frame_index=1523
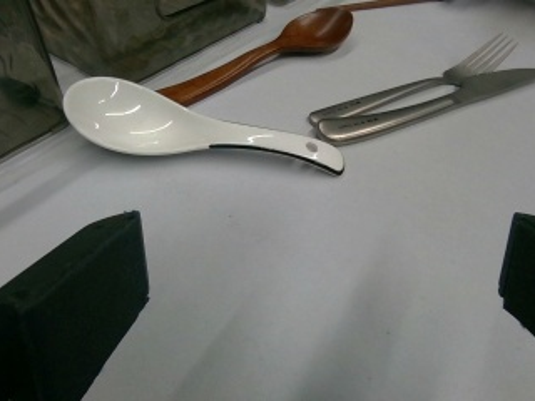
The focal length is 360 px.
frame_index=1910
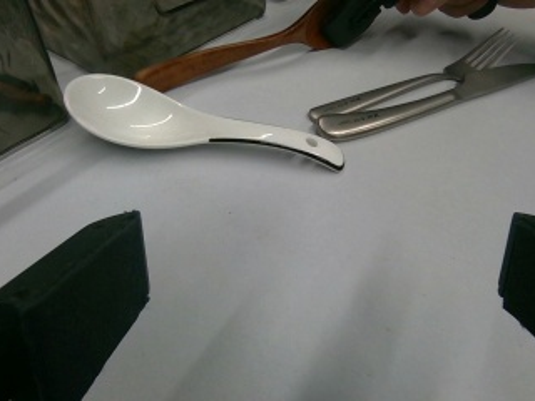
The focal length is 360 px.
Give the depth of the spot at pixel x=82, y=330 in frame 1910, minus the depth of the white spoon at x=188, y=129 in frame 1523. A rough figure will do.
-12 cm.
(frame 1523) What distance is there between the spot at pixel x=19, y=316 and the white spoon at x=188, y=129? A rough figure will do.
About 14 cm.
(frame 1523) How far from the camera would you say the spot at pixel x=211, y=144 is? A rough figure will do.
About 18 cm.
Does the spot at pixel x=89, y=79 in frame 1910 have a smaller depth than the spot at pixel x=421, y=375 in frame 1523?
No.
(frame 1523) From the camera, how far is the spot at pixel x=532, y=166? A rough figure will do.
About 21 cm.
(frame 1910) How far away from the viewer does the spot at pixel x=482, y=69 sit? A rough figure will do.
About 27 cm.
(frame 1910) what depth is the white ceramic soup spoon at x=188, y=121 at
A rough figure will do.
About 18 cm.
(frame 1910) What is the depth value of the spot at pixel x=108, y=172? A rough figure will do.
About 17 cm.
